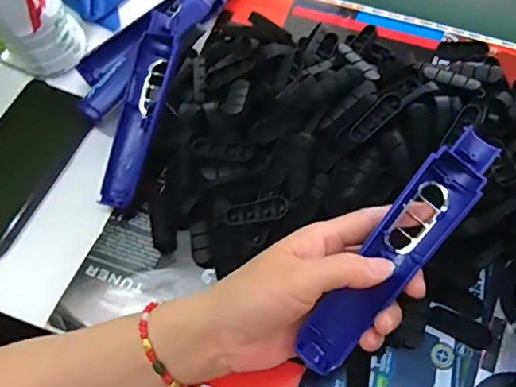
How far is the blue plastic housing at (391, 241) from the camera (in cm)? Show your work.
Edge pixels: (485, 140), (308, 368)
Real span: about 17.9 cm
Span in pixels = sqrt((485 - 308)^2 + (368 - 140)^2) = 289 px
Focal length: about 500 px
Depth = focal length * real span / span in pixels = 500 * 17.9 / 289 = 31.0 cm
